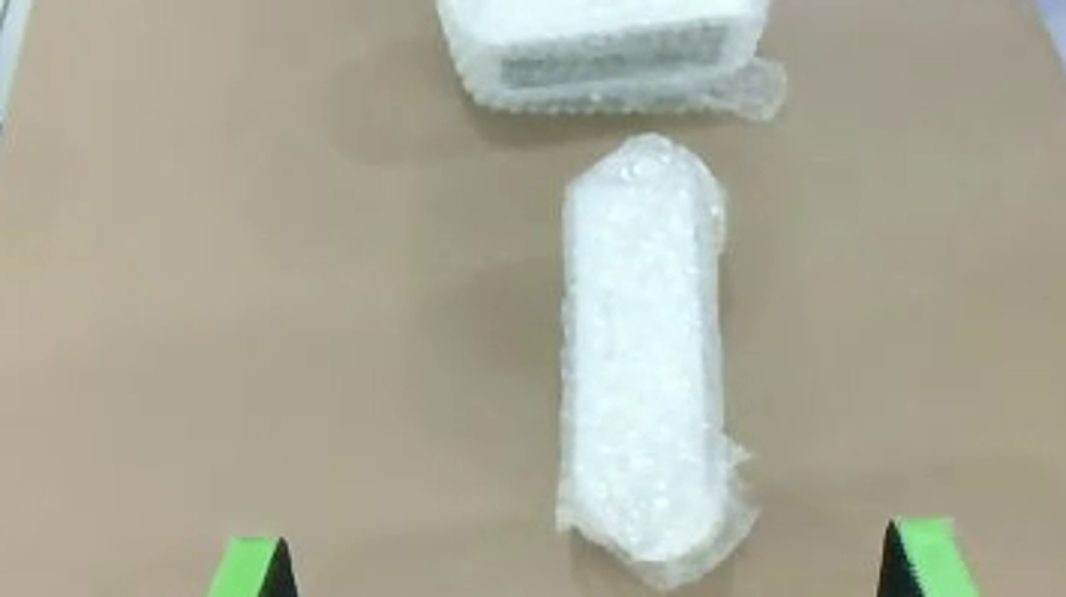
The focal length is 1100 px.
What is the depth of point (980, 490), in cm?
44.7
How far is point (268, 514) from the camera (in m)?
0.45
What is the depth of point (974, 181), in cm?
53.0
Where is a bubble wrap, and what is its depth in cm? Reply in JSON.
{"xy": [647, 487], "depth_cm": 36.9}
